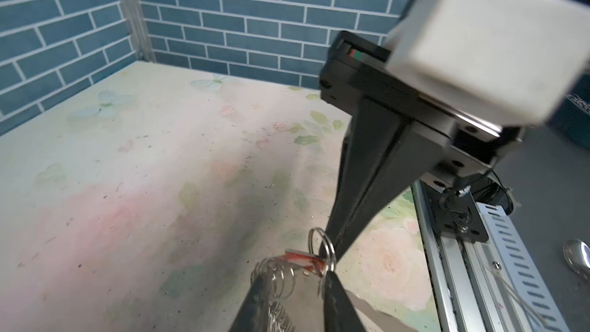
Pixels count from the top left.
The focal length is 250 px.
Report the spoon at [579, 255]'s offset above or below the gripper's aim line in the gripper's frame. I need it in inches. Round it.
7 in down

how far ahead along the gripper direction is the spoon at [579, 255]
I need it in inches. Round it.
6 in

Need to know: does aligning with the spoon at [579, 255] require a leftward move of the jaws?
no

